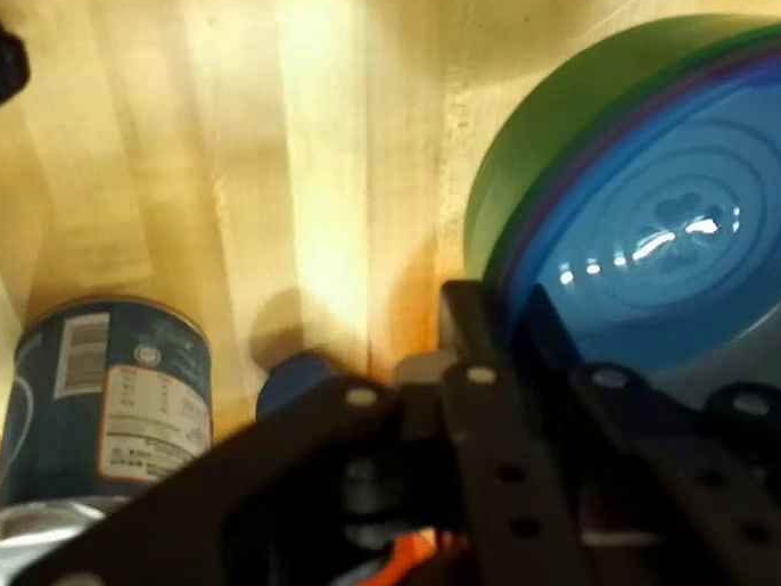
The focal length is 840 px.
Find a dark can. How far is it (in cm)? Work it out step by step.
Location: (107, 418)
Edges: (8, 404), (209, 399)
Apparent size = √((209 − 8)² + (404 − 399)²) = 201 px
Physical size ≈ 6.9 cm
Distance from the camera = focal length × physical size ÷ apparent size = 840 × 6.9 ÷ 201 = 28.8 cm
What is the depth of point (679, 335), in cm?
22.1
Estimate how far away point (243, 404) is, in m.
0.369
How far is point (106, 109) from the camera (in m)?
0.262
